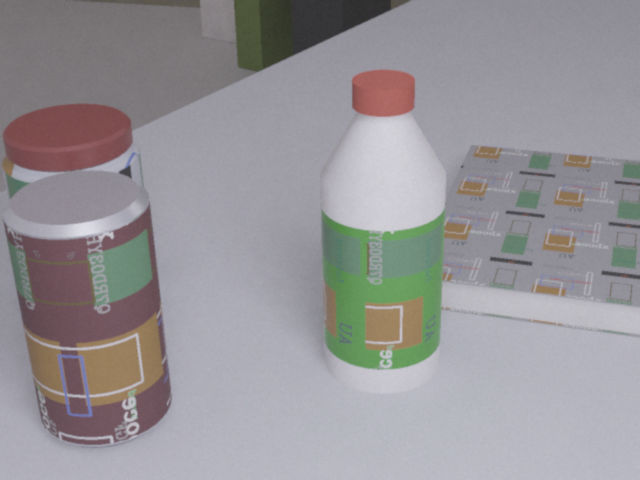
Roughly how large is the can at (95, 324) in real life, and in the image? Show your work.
Actual size ≈ 13.3 cm
Opposite edges: (70, 172), (115, 445)
Size in pixels = √((115 − 70)² + (445 − 172)²) = 277 px
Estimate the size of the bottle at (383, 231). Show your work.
Actual size ≈ 16.6 cm
Opposite edges: (383, 70), (383, 393)
Size in pixels = 393 − 70 = 323 px
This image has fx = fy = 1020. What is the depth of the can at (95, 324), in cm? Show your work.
Depth = focal length × actual size / size in pixels = 1020 × 13.3 / 277 = 49.0 cm
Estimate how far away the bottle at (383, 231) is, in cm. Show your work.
Depth = focal length × actual size / size in pixels = 1020 × 16.6 / 323 = 52.4 cm
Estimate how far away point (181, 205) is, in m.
0.736
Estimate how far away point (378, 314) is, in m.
0.509
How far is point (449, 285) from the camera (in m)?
0.596
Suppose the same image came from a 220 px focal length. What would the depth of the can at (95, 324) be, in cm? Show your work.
Depth = focal length × actual size / size in pixels = 220 × 13.3 / 277 = 10.6 cm
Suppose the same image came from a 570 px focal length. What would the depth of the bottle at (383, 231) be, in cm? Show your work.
Depth = focal length × actual size / size in pixels = 570 × 16.6 / 323 = 29.3 cm
